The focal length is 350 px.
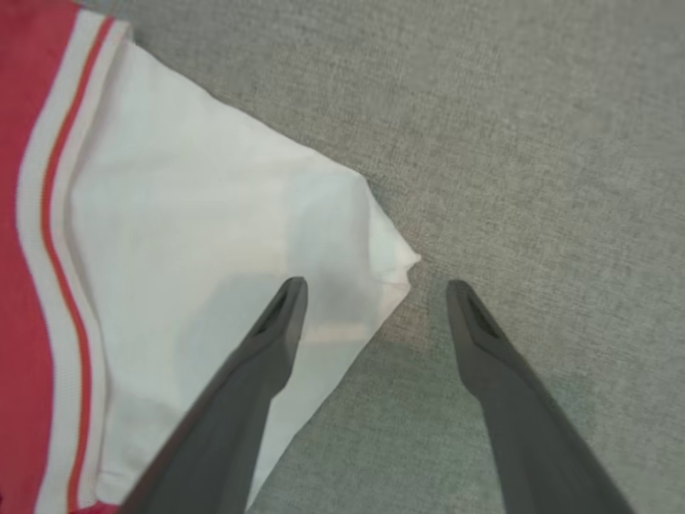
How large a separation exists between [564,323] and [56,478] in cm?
18.5

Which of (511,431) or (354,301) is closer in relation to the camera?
(511,431)

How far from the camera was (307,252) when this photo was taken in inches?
4.65

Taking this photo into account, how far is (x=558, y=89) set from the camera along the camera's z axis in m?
0.117

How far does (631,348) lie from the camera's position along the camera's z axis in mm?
120

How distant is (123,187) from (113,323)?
46 millimetres

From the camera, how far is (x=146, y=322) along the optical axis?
0.398ft

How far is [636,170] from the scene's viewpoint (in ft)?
0.385

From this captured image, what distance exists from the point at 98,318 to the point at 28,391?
0.108 ft

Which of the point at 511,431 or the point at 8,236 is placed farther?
the point at 8,236

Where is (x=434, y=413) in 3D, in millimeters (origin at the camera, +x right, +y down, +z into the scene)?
(32, 56, 122)

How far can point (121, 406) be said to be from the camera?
0.403 ft

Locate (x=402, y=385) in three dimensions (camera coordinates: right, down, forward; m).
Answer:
(0.021, 0.045, 0.122)

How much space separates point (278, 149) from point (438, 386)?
98 millimetres

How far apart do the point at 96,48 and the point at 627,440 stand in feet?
0.759

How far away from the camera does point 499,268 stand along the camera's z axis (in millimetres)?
119

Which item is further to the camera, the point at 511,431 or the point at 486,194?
the point at 486,194

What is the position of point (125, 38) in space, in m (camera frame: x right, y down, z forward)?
(-0.072, -0.073, 0.117)

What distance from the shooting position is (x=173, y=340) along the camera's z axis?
122 millimetres

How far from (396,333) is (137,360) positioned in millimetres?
89

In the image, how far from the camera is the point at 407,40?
117 mm
